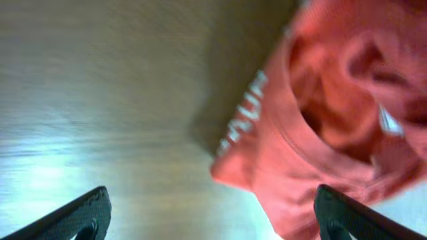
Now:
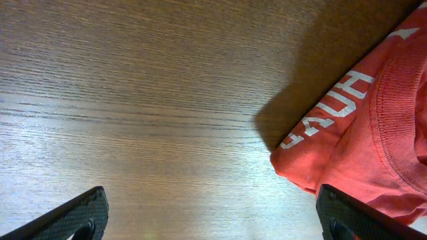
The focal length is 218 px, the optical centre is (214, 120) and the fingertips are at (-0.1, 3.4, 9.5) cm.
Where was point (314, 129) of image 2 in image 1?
[236, 133]
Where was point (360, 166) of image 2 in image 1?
[275, 162]
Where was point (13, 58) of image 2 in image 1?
out of view
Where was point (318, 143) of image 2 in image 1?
[241, 146]
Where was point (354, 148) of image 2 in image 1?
[265, 146]
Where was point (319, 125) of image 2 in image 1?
[240, 128]
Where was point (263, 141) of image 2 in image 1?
[204, 151]
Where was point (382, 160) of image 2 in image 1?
[293, 154]
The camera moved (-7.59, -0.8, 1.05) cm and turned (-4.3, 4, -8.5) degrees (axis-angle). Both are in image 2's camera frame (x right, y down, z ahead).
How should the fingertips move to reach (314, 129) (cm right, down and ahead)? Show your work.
Same point in image 1: (236, 133)
Lens distortion: small
Without the rotation = (236, 133) rotated by (4.3, -4, 8.5) degrees = (220, 119)
Shift in x = 220 − 314 = -94 px
Pixels from centre = 220 − 214 = 6 px
Depth = (focal length × move right − pixels from centre × move ahead) ÷ shift = (218 × (-7.59) − 6 × 1.05) ÷ (-94) = (-1654.62 − 6.3) ÷ (-94) = -1660.92 ÷ (-94) = 17.7 cm
Right of the camera = (x − centre x) × depth ÷ focal length = (314 − 214) × 17.7 ÷ 218 = 8.1 cm
Down from the camera = (y − centre y) × depth ÷ focal length = (129 − 120) × 17.7 ÷ 218 = 0.7 cm
Offset = (right, down, depth) − fingertips = (8.1, 0.7, 17.7) − (-0.1, 3.4, 9.5) = (8.2, -2.7, 8.2) cm
Is that point where the fingertips would close? no
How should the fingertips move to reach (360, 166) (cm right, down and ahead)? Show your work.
Same point in image 1: (275, 162)
Lens distortion: small
Without the rotation = (275, 162) rotated by (4.3, -4, 8.5) degrees = (253, 152)
Shift in x = 253 − 360 = -107 px
Pixels from centre = 253 − 214 = 39 px
Depth = (focal length × move right − pixels from centre × move ahead) ÷ shift = (218 × (-7.59) − 39 × 1.05) ÷ (-107) = (-1654.62 − 40.95) ÷ (-107) = -1695.57 ÷ (-107) = 15.8 cm
Right of the camera ≈ 10.8 cm
Down from the camera ≈ 3.4 cm
Offset = (right, down, depth) − fingertips = (10.8, 3.4, 15.8) − (-0.1, 3.4, 9.5) = (10.9, 0.0, 6.3) cm
Is that point where the fingertips would close? no
